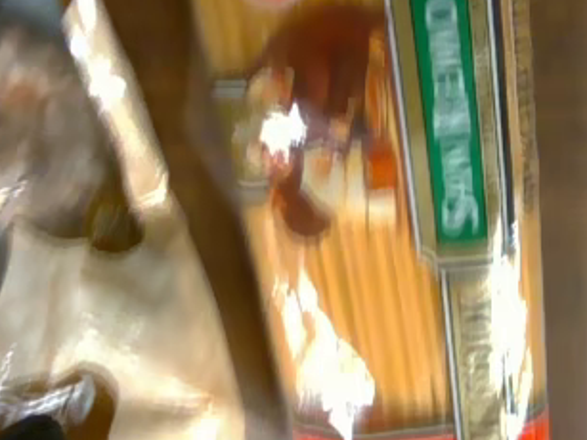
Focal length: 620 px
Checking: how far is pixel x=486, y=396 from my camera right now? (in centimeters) 17.1 centimeters
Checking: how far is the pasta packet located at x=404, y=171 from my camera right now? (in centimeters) 15.3 centimeters
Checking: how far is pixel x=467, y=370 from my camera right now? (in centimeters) 16.9 centimeters
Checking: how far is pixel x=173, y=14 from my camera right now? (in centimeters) 19.0 centimeters
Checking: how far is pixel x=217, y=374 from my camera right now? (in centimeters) 20.2 centimeters
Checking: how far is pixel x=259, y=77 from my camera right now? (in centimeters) 15.6 centimeters
